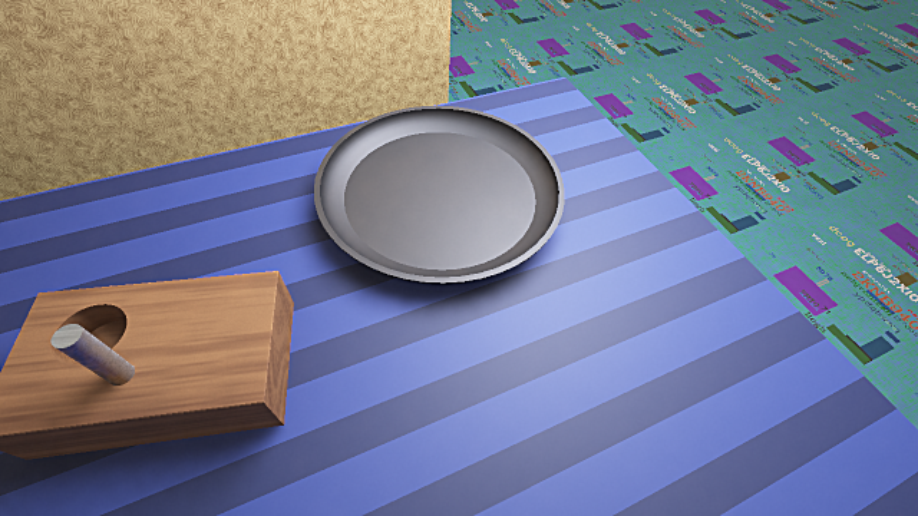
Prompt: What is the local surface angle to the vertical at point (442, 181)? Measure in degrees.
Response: 90

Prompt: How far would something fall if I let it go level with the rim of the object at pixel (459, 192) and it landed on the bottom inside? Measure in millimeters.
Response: 13

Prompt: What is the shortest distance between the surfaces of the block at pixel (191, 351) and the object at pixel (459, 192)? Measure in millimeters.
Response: 42

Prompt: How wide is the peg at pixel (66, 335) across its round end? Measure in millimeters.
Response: 11

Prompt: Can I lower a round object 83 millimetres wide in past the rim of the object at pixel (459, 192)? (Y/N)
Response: Y

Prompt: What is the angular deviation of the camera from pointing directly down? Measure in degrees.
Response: 37

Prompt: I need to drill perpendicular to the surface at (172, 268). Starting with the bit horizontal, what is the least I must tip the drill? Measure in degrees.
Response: 90

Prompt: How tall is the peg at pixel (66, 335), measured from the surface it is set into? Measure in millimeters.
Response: 41

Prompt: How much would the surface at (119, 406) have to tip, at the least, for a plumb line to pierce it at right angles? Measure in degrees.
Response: 0

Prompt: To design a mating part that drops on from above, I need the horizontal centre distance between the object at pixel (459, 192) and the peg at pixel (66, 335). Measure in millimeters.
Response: 223

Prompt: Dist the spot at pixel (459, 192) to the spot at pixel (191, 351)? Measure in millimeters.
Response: 207

